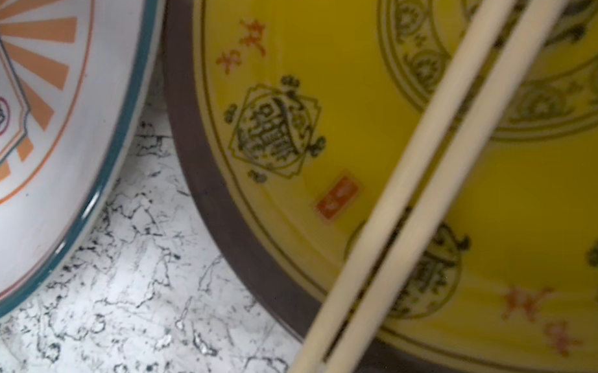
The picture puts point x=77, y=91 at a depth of 5.1in.
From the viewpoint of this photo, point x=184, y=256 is 4.8in away.
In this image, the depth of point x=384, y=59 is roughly 4.2in.
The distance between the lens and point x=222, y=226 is 3.9in.
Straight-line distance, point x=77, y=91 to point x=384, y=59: 3.5in.
